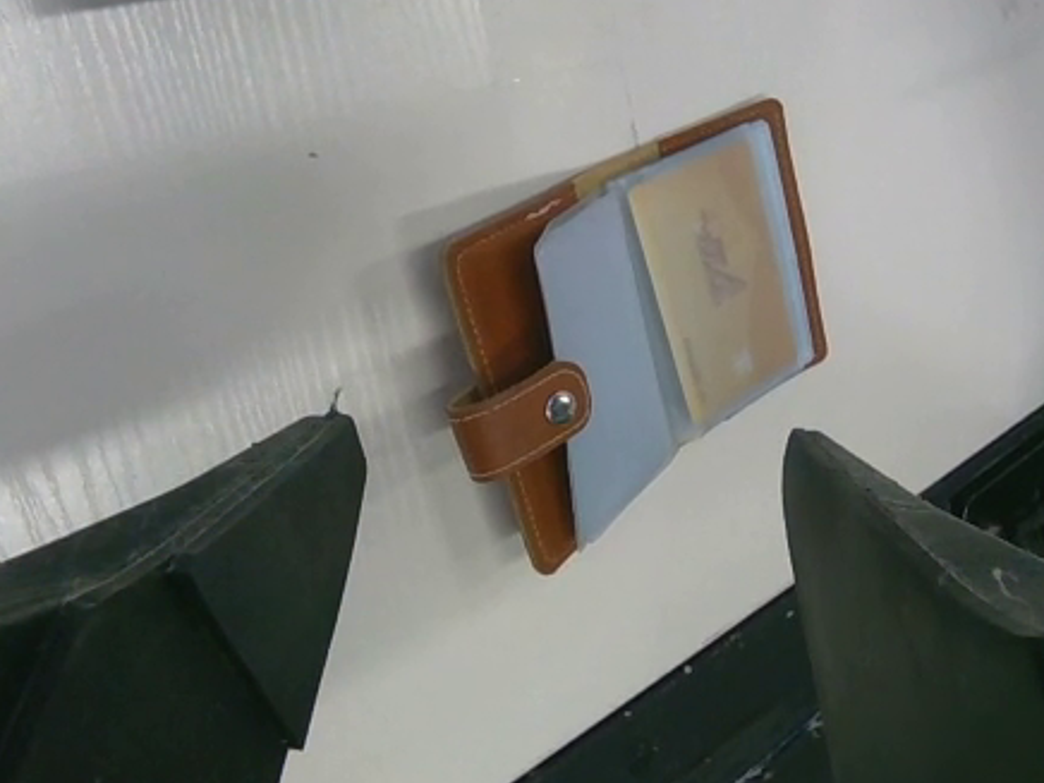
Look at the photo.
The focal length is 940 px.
[request] Which way should the camera pan to push the gold credit card at (x=700, y=219) further from the centre of the view, right or left?
[1] right
[2] left
[reply] [2] left
[request] In a left-right mirrored copy of this photo, which side shows the gold credit card at (x=700, y=219), left or right?
[1] left
[2] right
[reply] [1] left
